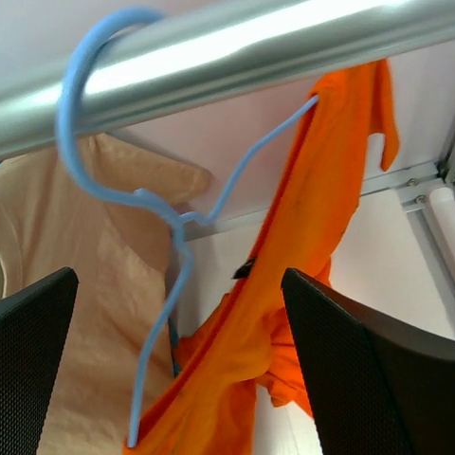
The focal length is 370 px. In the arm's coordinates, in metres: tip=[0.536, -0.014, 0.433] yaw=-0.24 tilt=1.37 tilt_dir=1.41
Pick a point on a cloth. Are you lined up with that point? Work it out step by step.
Cloth: pixel (232, 332)
Going straight down, the gripper lands at: (239, 320)
Gap right in the picture ≈ -0.009 m
Gap up in the picture ≈ -0.003 m
Picture right, in the arm's axes = (cos(yaw), sin(yaw)) = (cos(-0.24), sin(-0.24)) = (0.971, -0.238)
Picture up, in the arm's axes = (-sin(yaw), cos(yaw)) = (0.238, 0.971)
Move = gap right × picture right + gap up × picture up = -0.009 × (0.971, -0.238) + (-0.003) × (0.238, 0.971) = (-0.009, -0.001) m
Target = tip + move = (0.536, -0.014) + (-0.009, -0.001) = (0.527, -0.015) m
Distance to move = √((-0.009)² + (-0.001)²) = 0.009 m
Lined up (within 0.02 m)? 0.009 < 0.02, so yes
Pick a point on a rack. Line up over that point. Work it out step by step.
Rack: pixel (222, 51)
Going straight down, the gripper lands at: (239, 320)
Gap right in the picture ≈ 0.043 m, after correcting for the viewing angle (in raw pixels, the point is left of the landing spot)
Gap up in the picture ≈ 0.014 m
Picture right, in the arm's axes = (cos(yaw), sin(yaw)) = (cos(-0.24), sin(-0.24)) = (0.971, -0.238)
Picture up, in the arm's axes = (-sin(yaw), cos(yaw)) = (0.238, 0.971)
Move = gap right × picture right + gap up × picture up = 0.043 × (0.971, -0.238) + 0.014 × (0.238, 0.971) = (0.045, 0.003) m
Target = tip + move = (0.536, -0.014) + (0.045, 0.003) = (0.581, -0.011) m
Distance to move = √(0.045² + 0.003²) = 0.045 m
Lined up already (within 0.02 m)? 0.045 ≥ 0.02, so no
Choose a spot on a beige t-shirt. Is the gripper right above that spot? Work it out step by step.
Beige t-shirt: pixel (47, 227)
Going straight down, the gripper lands at: (239, 320)
Gap right in the picture ≈ -0.151 m
Gap up in the picture ≈ 0.088 m
Picture right, in the arm's axes = (cos(yaw), sin(yaw)) = (cos(-0.24), sin(-0.24)) = (0.971, -0.238)
Picture up, in the arm's axes = (-sin(yaw), cos(yaw)) = (0.238, 0.971)
Move = gap right × picture right + gap up × picture up = -0.151 × (0.971, -0.238) + 0.088 × (0.238, 0.971) = (-0.126, 0.121) m
Target = tip + move = (0.536, -0.014) + (-0.126, 0.121) = (0.410, 0.107) m
Distance to move = √((-0.126)² + 0.121²) = 0.175 m
Lined up (within 0.02 m)? 0.175 ≥ 0.02, so no
